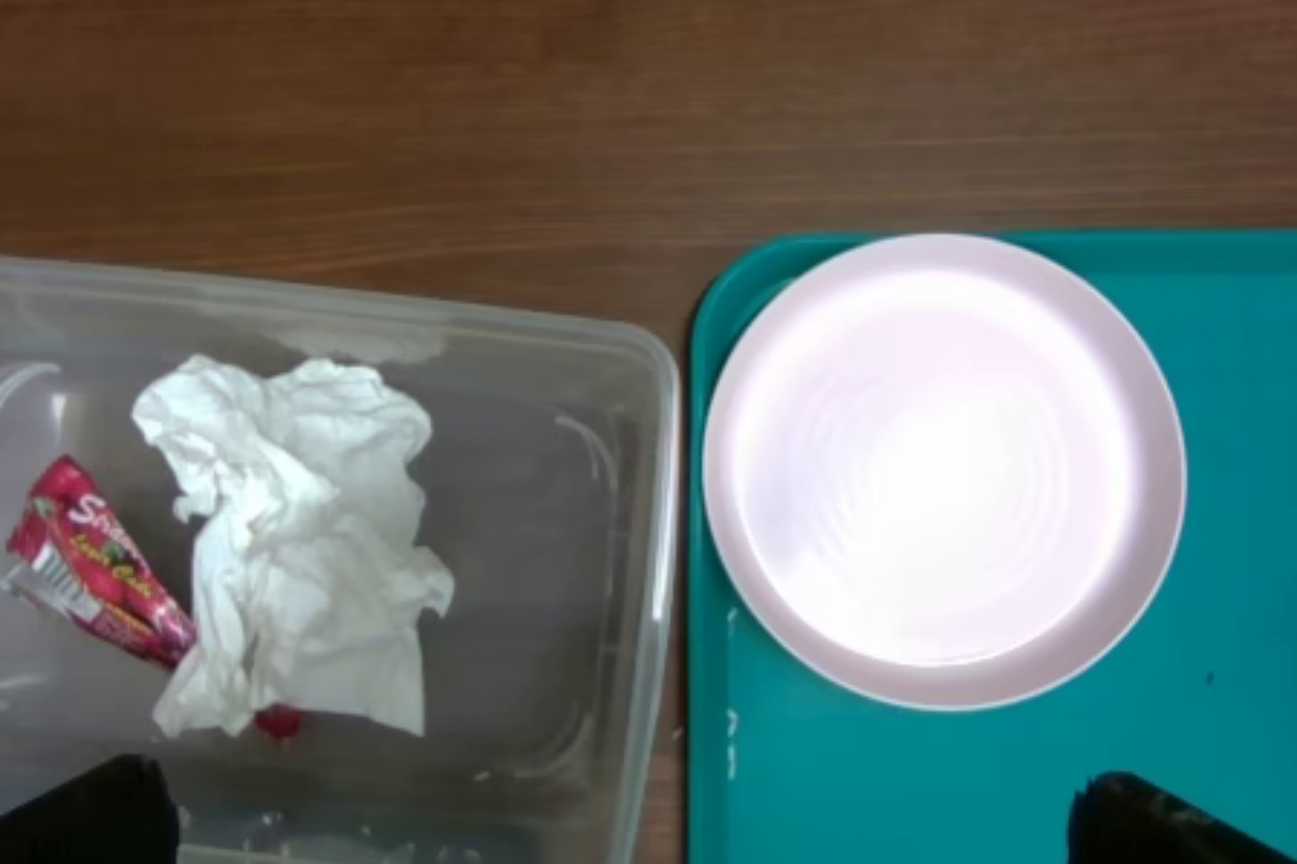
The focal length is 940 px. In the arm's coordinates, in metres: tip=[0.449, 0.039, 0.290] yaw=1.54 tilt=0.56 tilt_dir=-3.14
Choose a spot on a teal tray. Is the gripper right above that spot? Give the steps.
Teal tray: at (876, 822)
Going straight down, the gripper lands at: (638, 651)
Error right in the image ≈ 0.094 m
Error up in the image ≈ -0.074 m
Image right, in the arm's axes = (cos(yaw), sin(yaw)) = (cos(1.54), sin(1.54)) = (0.031, 1.000)
Image up, in the arm's axes = (-sin(yaw), cos(yaw)) = (-1.000, 0.031)
Move = error right * image right + error up * image up = 0.094 * (0.031, 1.000) + (-0.074) * (-1.000, 0.031) = (0.077, 0.092) m
Goal = tip + move = (0.449, 0.039) + (0.077, 0.092) = (0.526, 0.131) m
Distance to move = sqrt(0.077^2 + 0.092^2) = 0.120 m
Lined up (within 0.02 m)? 0.120 >= 0.02, so no
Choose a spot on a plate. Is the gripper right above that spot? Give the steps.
Plate: at (948, 469)
Going straight down, the gripper lands at: (638, 651)
Error right in the image ≈ 0.126 m
Error up in the image ≈ 0.067 m
Image right, in the arm's axes = (cos(yaw), sin(yaw)) = (cos(1.54), sin(1.54)) = (0.031, 1.000)
Image up, in the arm's axes = (-sin(yaw), cos(yaw)) = (-1.000, 0.031)
Move = error right * image right + error up * image up = 0.126 * (0.031, 1.000) + 0.067 * (-1.000, 0.031) = (-0.063, 0.128) m
Goal = tip + move = (0.449, 0.039) + (-0.063, 0.128) = (0.386, 0.167) m
Distance to move = sqrt((-0.063)^2 + 0.128^2) = 0.143 m
Lined up (within 0.02 m)? 0.143 >= 0.02, so no
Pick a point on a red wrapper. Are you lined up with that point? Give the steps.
Red wrapper: at (82, 573)
Going straight down, the gripper lands at: (638, 651)
Error right in the image ≈ -0.211 m
Error up in the image ≈ 0.023 m
Image right, in the arm's axes = (cos(yaw), sin(yaw)) = (cos(1.54), sin(1.54)) = (0.031, 1.000)
Image up, in the arm's axes = (-sin(yaw), cos(yaw)) = (-1.000, 0.031)
Move = error right * image right + error up * image up = -0.211 * (0.031, 1.000) + 0.023 * (-1.000, 0.031) = (-0.030, -0.210) m
Goal = tip + move = (0.449, 0.039) + (-0.030, -0.210) = (0.419, -0.171) m
Distance to move = sqrt((-0.030)^2 + (-0.210)^2) = 0.212 m
Lined up (within 0.02 m)? 0.212 >= 0.02, so no
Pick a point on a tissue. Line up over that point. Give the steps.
Tissue: at (287, 446)
Going straight down, the gripper lands at: (638, 651)
Error right in the image ≈ -0.131 m
Error up in the image ≈ 0.070 m
Image right, in the arm's axes = (cos(yaw), sin(yaw)) = (cos(1.54), sin(1.54)) = (0.031, 1.000)
Image up, in the arm's axes = (-sin(yaw), cos(yaw)) = (-1.000, 0.031)
Move = error right * image right + error up * image up = -0.131 * (0.031, 1.000) + 0.070 * (-1.000, 0.031) = (-0.074, -0.129) m
Goal = tip + move = (0.449, 0.039) + (-0.074, -0.129) = (0.375, -0.090) m
Distance to move = sqrt((-0.074)^2 + (-0.129)^2) = 0.149 m
Lined up to begin with (within 0.02 m)? 0.149 >= 0.02, so no
